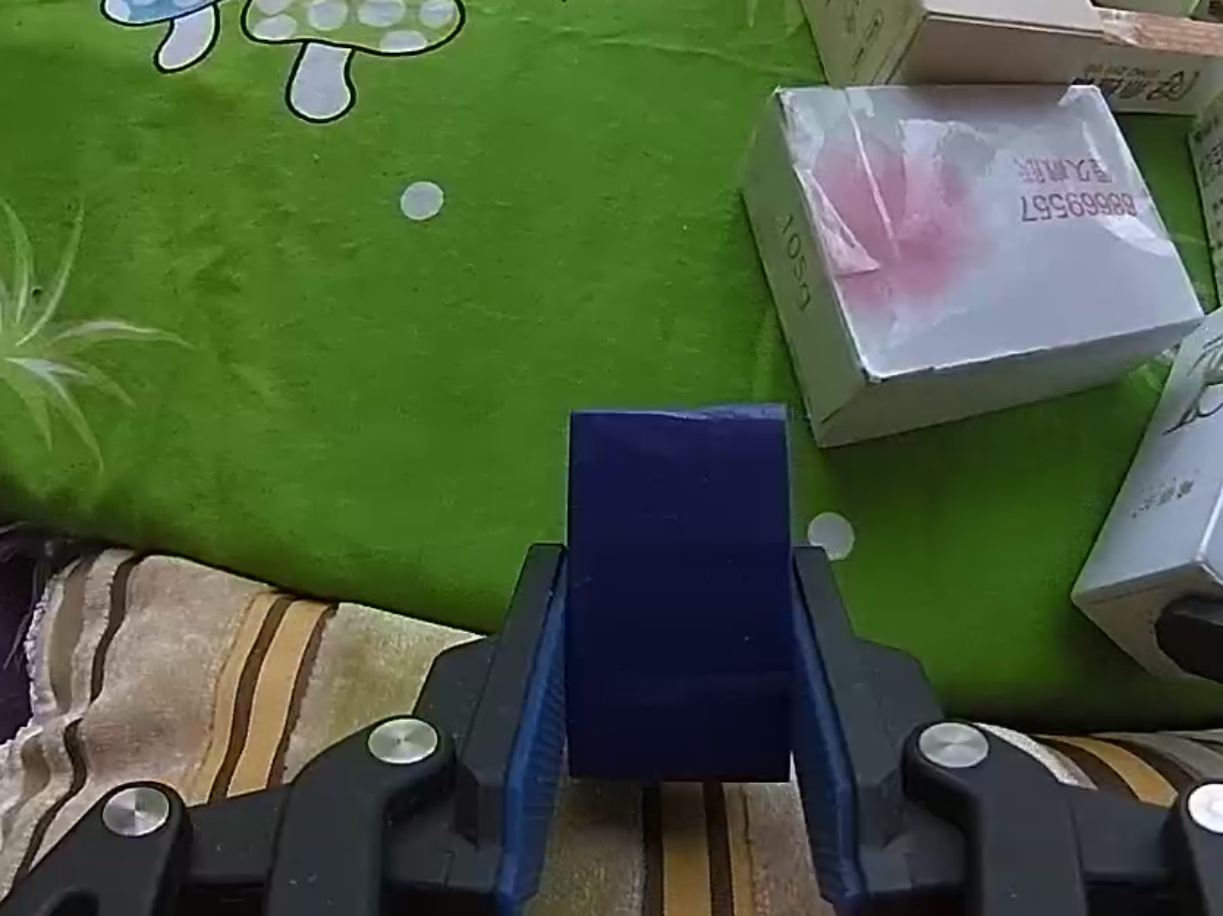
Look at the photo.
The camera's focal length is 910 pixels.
Edge to edge, the dark blue block spans 28mm.
Between the dark blue block and the green cartoon cloth, the one lying at greater depth is the green cartoon cloth.
